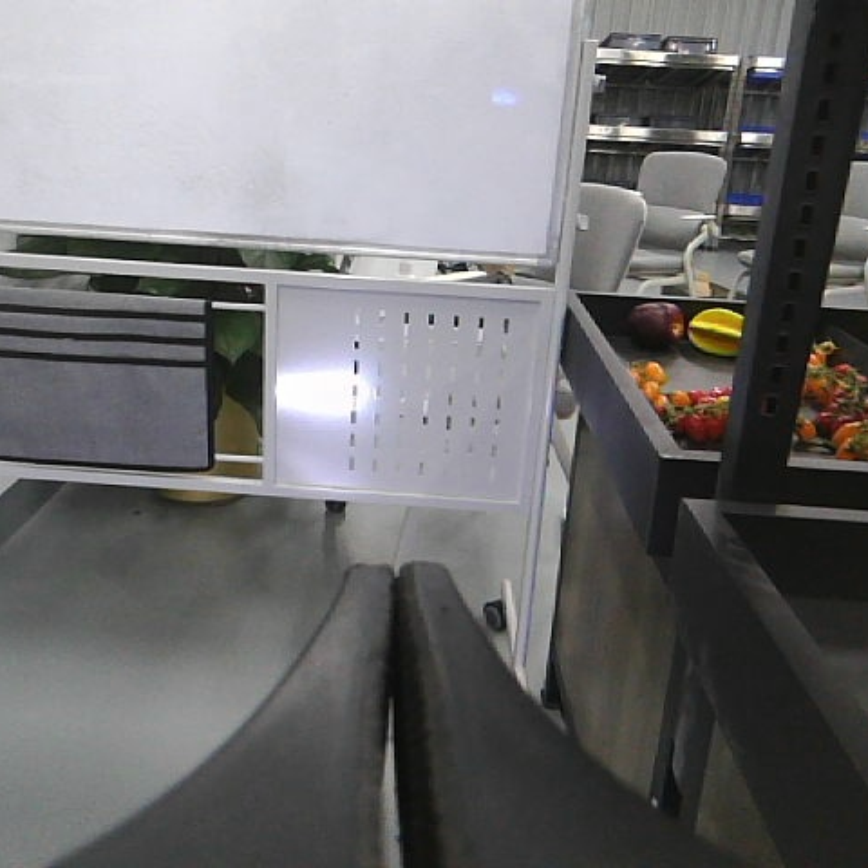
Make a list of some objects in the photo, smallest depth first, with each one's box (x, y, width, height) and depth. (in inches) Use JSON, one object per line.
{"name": "yellow fruit", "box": [687, 307, 56, 49], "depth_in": 54.1}
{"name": "dark red fruit", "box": [626, 302, 59, 47], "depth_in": 55.0}
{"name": "gray office chair", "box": [570, 183, 77, 110], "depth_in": 73.0}

